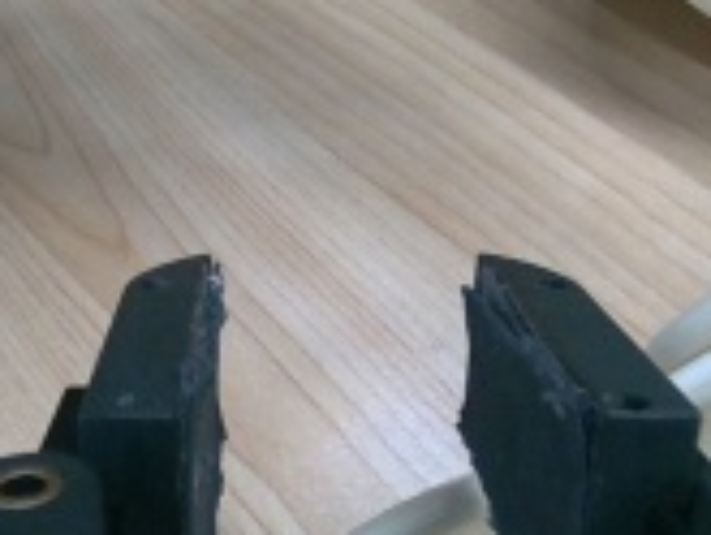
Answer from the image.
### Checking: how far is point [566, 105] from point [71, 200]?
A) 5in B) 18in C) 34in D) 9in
A

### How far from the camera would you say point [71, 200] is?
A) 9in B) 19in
A

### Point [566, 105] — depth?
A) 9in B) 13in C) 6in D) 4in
A

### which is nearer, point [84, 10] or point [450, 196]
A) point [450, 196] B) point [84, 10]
A

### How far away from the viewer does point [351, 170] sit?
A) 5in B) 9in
B

